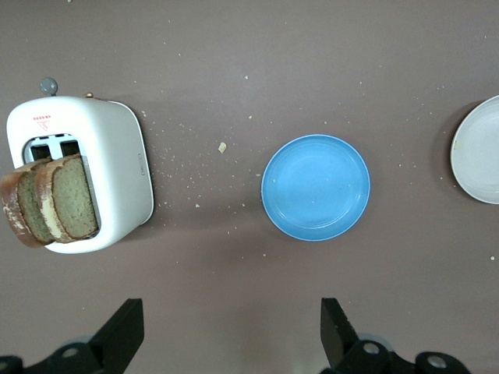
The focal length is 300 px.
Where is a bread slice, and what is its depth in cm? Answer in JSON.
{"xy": [19, 200], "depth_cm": 35.2}
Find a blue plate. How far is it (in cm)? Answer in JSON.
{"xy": [316, 185], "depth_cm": 56.8}
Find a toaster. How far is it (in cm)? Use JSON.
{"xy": [54, 126], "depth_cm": 40.0}
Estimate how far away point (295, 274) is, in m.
0.608
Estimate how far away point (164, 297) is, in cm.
62.1
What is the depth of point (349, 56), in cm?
52.8
